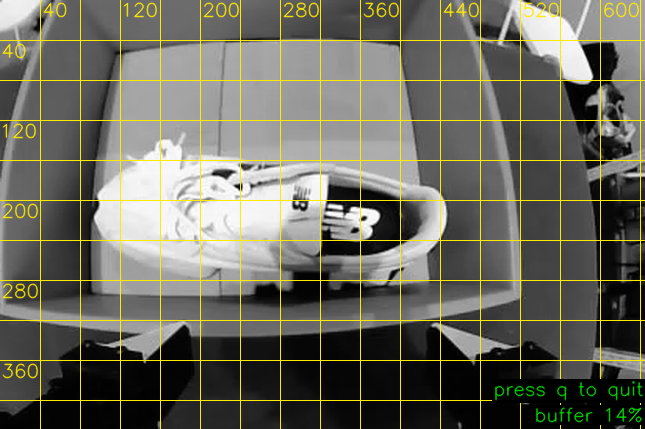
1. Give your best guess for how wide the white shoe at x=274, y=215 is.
Roughly 73 mm
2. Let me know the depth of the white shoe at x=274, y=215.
Roughly 212 mm
